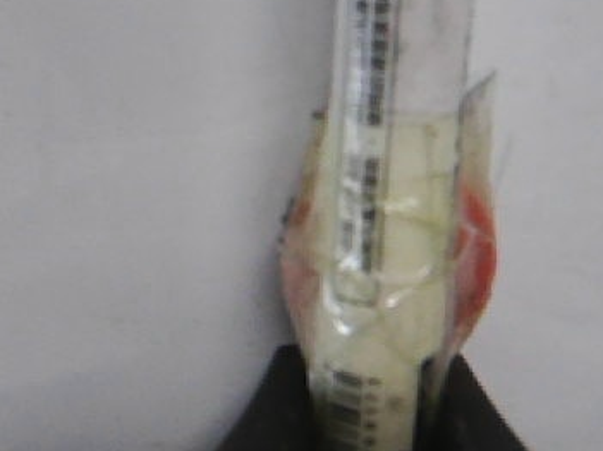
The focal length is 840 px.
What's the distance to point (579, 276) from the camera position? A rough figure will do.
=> about 5 inches
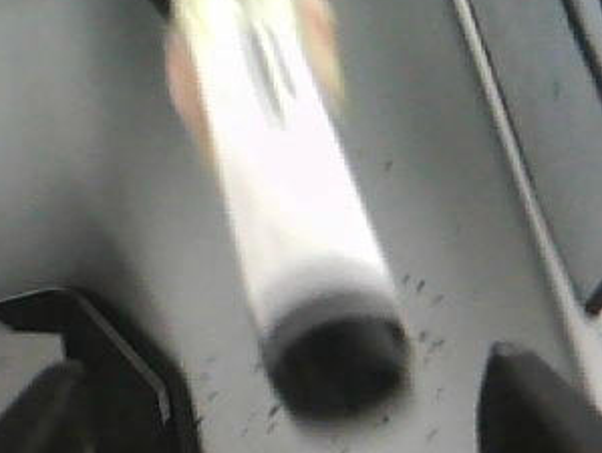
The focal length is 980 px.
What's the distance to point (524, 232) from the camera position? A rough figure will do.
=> about 43 inches
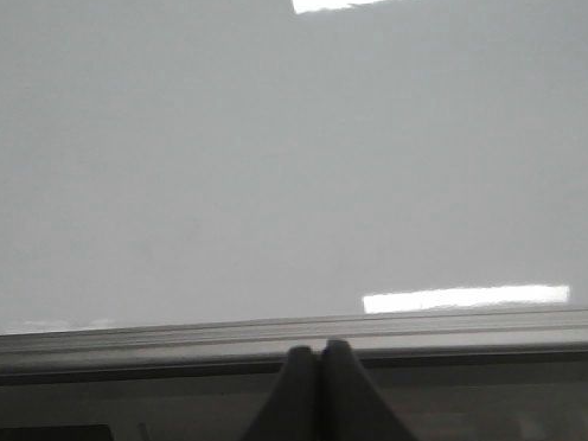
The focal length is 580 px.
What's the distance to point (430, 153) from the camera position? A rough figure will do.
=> about 11 inches
